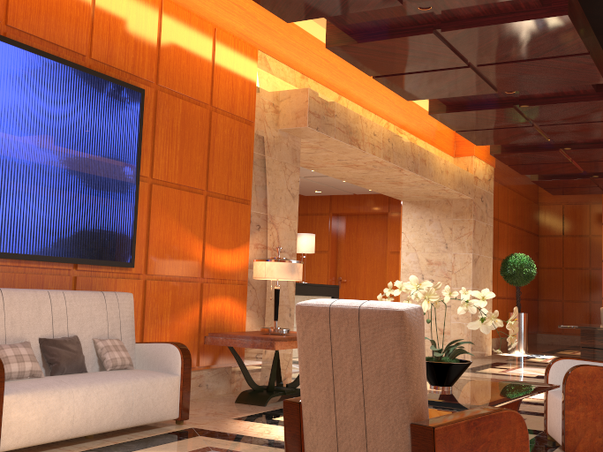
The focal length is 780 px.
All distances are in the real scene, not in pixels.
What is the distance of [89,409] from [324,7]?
11.7 feet

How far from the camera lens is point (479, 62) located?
7.60 metres

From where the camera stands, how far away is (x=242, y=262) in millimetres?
7693

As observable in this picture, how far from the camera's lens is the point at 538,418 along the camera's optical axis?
6.78 meters

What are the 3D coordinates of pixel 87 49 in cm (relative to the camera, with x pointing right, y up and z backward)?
(-162, 133, -585)

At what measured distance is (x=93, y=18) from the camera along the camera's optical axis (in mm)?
5890

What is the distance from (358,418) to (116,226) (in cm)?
370

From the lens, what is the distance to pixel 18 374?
461 centimetres

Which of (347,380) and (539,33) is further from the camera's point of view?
(539,33)

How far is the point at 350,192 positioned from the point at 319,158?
4960 mm

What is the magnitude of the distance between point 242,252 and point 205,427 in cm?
241

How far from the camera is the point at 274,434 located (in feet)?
17.9

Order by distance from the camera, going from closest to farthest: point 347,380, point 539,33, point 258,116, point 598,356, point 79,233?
point 347,380, point 79,233, point 539,33, point 258,116, point 598,356

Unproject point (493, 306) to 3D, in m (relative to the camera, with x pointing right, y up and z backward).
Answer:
(3.89, -1.63, -15.98)

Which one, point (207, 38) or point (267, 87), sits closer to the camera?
point (207, 38)

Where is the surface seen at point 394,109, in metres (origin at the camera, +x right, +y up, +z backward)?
(1.34, 1.70, -11.35)

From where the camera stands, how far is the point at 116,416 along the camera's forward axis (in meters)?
4.99

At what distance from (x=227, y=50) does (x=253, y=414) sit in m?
3.43

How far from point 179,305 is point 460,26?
3.40 meters

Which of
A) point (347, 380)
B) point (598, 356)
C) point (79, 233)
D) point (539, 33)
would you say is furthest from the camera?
point (598, 356)

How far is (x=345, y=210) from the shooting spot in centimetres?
1624

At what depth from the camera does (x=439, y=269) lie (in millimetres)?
13809
